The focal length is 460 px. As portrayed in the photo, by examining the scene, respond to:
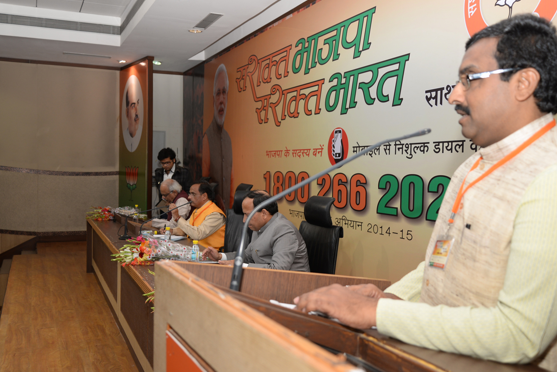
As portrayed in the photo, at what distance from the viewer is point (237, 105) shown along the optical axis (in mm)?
5007

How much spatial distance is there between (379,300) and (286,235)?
186 cm

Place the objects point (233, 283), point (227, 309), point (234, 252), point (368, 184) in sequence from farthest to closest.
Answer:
point (234, 252) > point (368, 184) > point (233, 283) > point (227, 309)

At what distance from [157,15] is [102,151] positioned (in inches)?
138

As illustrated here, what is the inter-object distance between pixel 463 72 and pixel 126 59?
6.32 meters

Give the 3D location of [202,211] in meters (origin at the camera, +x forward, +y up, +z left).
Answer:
(4.33, -0.24, 0.72)

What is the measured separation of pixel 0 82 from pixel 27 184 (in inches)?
61.1

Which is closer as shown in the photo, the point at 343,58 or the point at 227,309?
the point at 227,309

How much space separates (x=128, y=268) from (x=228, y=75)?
9.62 ft

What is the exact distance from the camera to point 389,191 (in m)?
2.80

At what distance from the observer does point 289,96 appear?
3944 mm

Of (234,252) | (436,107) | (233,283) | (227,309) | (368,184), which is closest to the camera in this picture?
(227,309)

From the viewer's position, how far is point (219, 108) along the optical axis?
5.52 metres

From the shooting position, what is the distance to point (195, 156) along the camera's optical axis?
6.44m

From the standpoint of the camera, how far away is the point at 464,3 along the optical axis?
91.6 inches

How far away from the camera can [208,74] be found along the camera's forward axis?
5939 millimetres

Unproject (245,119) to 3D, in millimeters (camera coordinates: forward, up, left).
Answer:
(4808, 695, 344)

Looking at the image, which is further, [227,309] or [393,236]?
[393,236]

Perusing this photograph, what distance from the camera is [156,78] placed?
7.20 metres

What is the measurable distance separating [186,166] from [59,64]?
2.55m

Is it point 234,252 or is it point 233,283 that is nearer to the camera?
point 233,283

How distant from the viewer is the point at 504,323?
86cm

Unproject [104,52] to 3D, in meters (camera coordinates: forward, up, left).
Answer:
(6.18, 1.82, 2.36)
